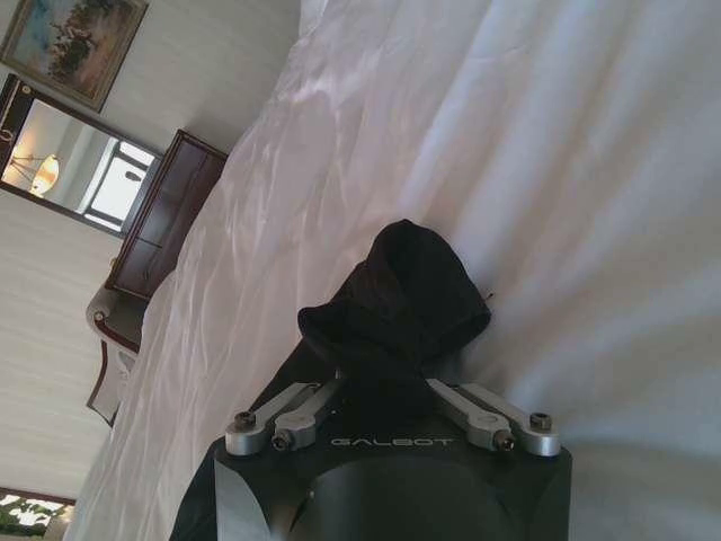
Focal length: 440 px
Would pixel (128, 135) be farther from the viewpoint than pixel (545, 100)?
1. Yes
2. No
1.
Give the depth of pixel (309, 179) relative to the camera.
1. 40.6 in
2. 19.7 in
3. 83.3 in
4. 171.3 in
2.
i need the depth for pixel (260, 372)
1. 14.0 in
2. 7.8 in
1.
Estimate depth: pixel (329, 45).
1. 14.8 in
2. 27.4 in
2.
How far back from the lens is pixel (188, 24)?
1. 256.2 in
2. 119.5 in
2.
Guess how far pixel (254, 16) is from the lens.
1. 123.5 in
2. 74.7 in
1.
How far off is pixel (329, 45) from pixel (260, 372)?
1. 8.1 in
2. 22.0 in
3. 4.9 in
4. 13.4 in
2.
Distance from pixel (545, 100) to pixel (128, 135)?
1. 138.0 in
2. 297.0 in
1.
